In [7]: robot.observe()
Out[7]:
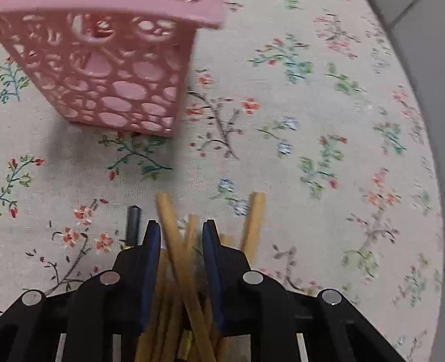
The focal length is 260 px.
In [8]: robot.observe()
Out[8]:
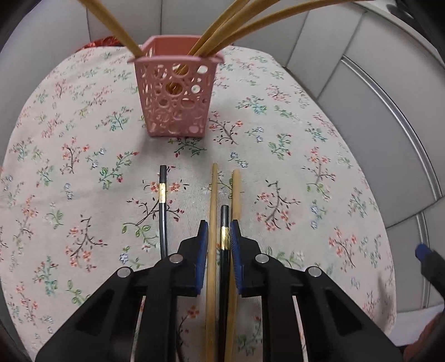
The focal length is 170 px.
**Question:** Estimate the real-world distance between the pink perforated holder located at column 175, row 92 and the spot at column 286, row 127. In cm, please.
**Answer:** 16 cm

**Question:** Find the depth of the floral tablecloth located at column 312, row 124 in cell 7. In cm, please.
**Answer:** 16 cm

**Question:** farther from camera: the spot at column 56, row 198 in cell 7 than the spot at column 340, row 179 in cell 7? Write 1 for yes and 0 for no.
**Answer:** 0

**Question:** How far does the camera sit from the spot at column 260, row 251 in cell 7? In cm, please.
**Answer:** 14 cm

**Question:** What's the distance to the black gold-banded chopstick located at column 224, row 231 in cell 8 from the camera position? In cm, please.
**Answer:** 14 cm

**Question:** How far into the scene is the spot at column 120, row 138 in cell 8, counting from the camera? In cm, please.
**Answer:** 17 cm

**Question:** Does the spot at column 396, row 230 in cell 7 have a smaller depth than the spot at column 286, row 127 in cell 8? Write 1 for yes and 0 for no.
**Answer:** 1

